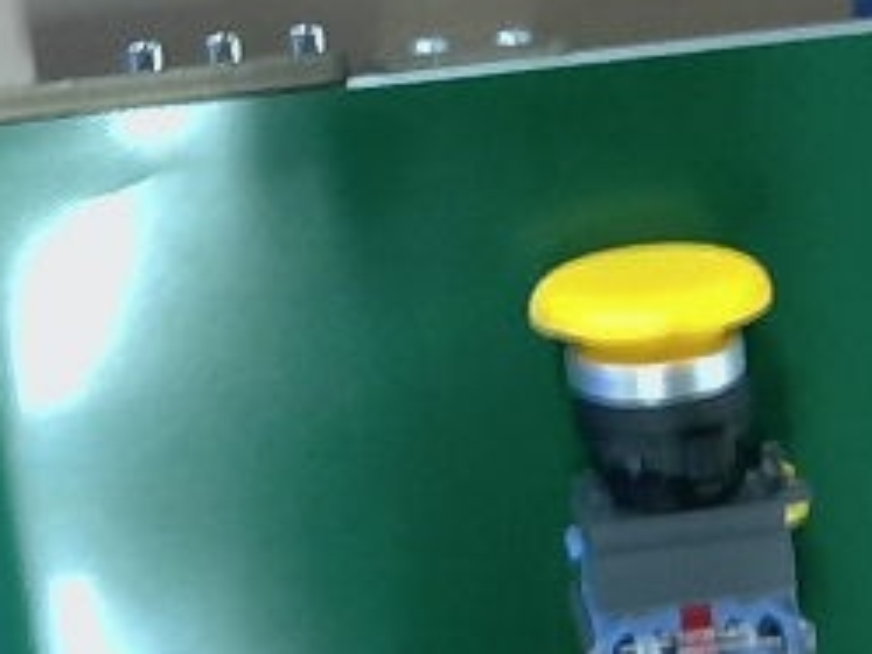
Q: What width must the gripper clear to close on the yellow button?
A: 2.0 centimeters
